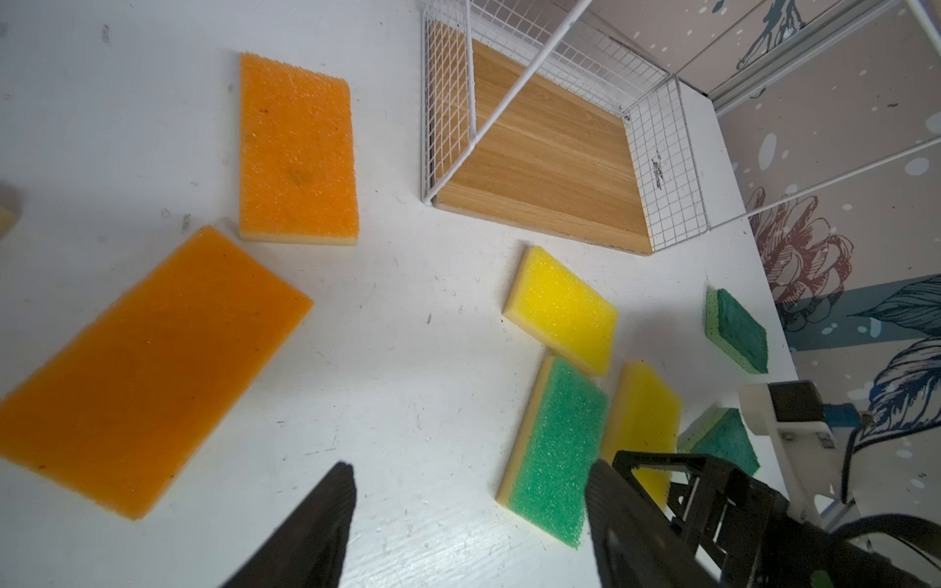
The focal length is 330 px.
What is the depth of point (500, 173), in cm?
31.0
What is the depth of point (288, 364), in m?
0.203
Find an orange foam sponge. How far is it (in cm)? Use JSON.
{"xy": [299, 176], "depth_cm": 21.3}
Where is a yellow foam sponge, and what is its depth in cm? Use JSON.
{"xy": [557, 309], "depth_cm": 29.7}
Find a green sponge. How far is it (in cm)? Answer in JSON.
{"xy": [554, 456], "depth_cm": 25.5}
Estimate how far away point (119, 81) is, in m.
0.195
